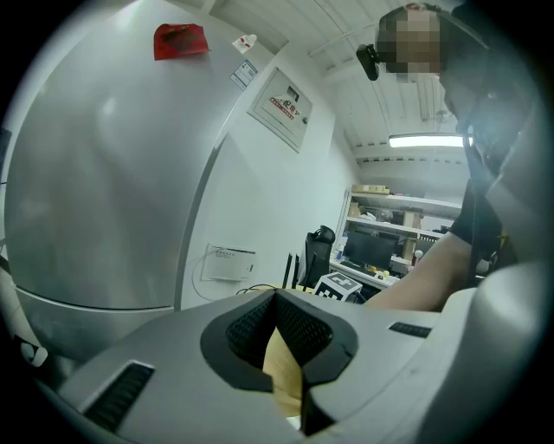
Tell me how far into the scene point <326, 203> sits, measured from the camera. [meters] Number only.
1.68
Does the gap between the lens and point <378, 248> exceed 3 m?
no
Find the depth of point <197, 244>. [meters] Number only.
0.59
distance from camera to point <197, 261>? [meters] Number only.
0.60
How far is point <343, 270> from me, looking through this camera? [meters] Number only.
1.32
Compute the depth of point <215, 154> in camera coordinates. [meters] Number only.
0.57
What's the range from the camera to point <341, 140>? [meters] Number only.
1.74
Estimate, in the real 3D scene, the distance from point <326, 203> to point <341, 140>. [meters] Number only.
1.11
